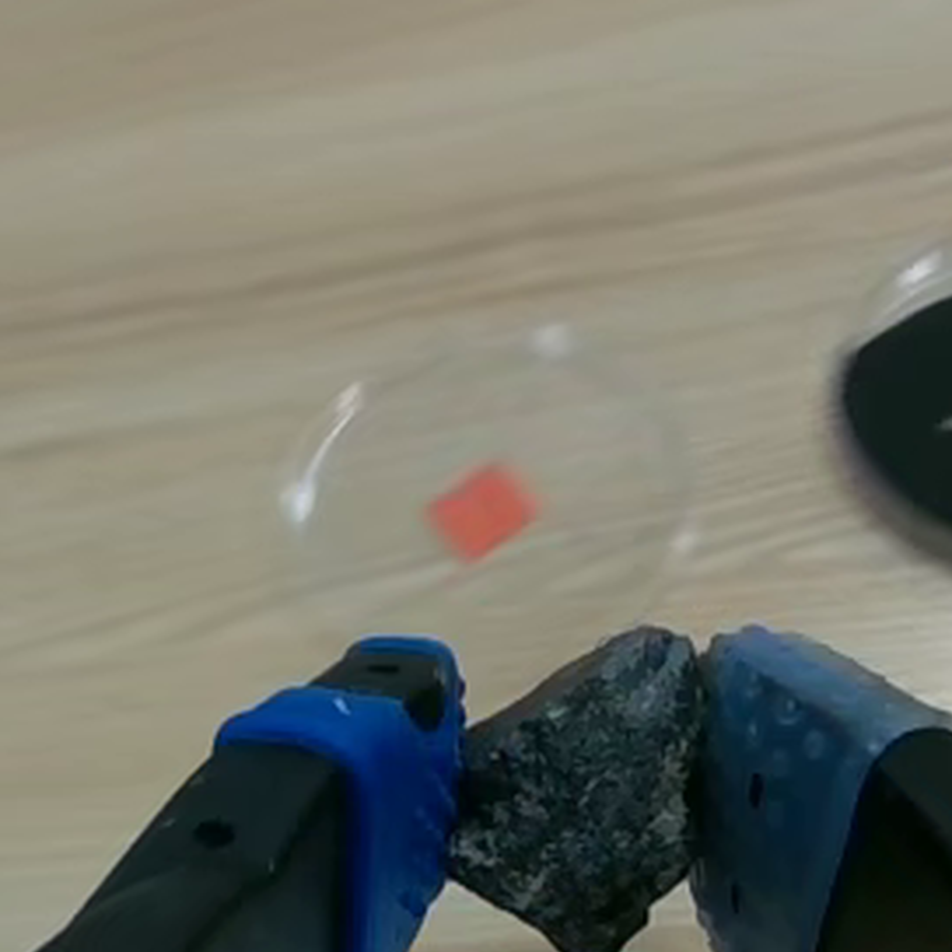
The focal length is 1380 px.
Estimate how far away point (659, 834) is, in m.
0.129
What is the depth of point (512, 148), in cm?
35.0
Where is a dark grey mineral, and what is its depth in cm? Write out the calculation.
Location: (572, 831)
Endpoints: (461, 783), (692, 802)
Apparent size = √((692 - 461)² + (802 - 783)²) = 232 px
Physical size ≈ 2.2 cm
Distance from the camera = focal length · physical size / apparent size = 1380 · 2.2 / 232 = 13.1 cm
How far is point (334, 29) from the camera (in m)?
0.386
